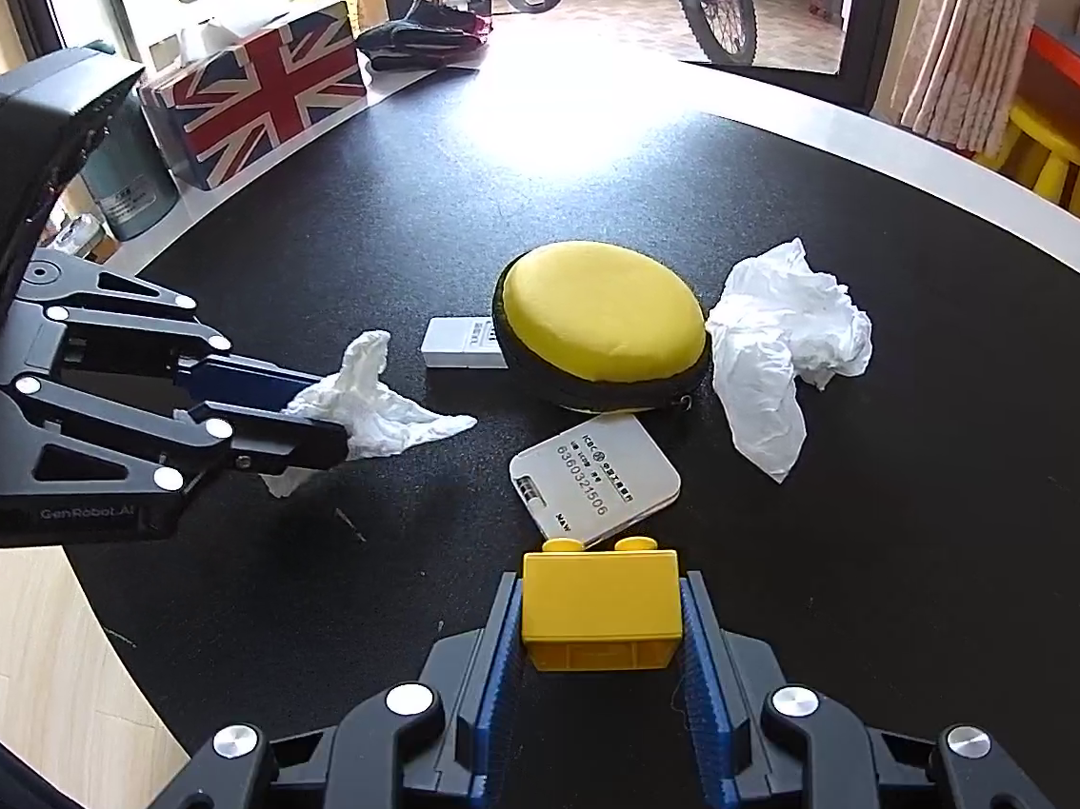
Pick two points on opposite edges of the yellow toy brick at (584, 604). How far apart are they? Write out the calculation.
True size ≈ 3.1 cm
Endpoints: (522, 606), (680, 602)
Apparent size = √((680 - 522)² + (606 - 602)²) = 158 px
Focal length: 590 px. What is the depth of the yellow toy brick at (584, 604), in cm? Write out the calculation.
Depth = focal length · true size / apparent size = 590 · 3.1 / 158 = 11.6 cm
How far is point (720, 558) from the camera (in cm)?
17.8
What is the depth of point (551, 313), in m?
0.183
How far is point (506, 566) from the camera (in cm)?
17.8
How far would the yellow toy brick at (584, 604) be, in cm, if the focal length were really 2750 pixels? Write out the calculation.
Depth = focal length · true size / apparent size = 2750 · 3.1 / 158 = 54.0 cm
